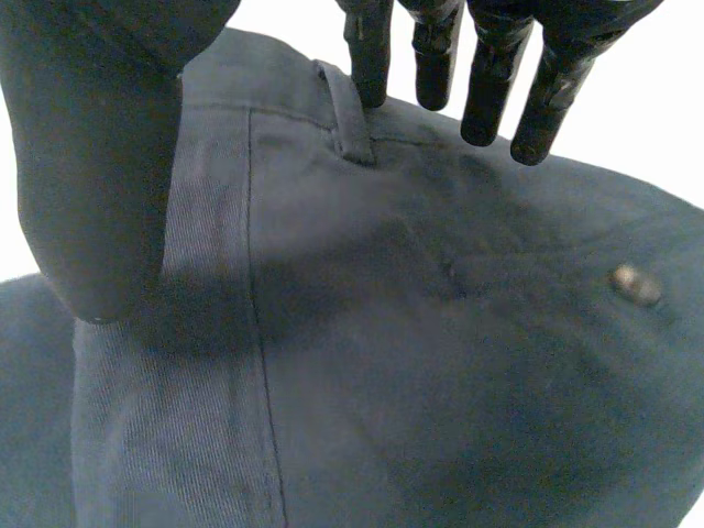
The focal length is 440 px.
- Estimate the distance between the camera and pixel x=671, y=156. Measure in m. A rough figure will do.
= 0.44
- How much larger is the depth of pixel x=633, y=37 than that of pixel x=657, y=173? Measure in m. A rough figure will do.
= 0.13
- Estimate the depth separation of pixel x=679, y=122 relative to pixel x=612, y=162. Measure in m. A rough figure will do.
= 0.10
- What's the distance to pixel x=661, y=55 from the camera position? Measure in m. A rough figure will do.
= 0.52
- At what distance from the camera does pixel x=644, y=88 appear? Measure in m. A rough figure will do.
= 0.55
